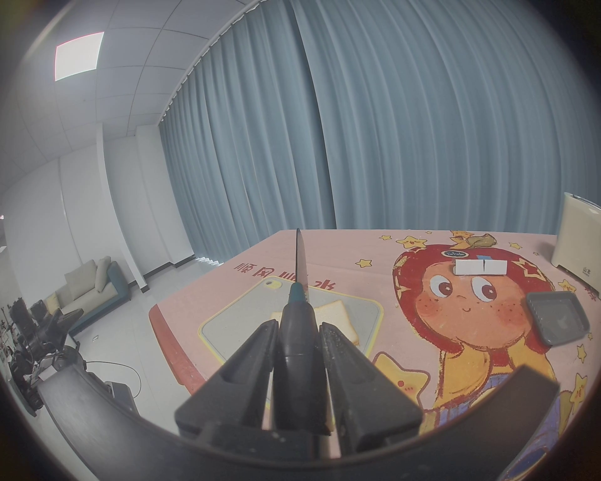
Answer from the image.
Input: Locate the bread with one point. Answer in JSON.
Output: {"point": [332, 312]}
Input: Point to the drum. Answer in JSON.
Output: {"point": null}
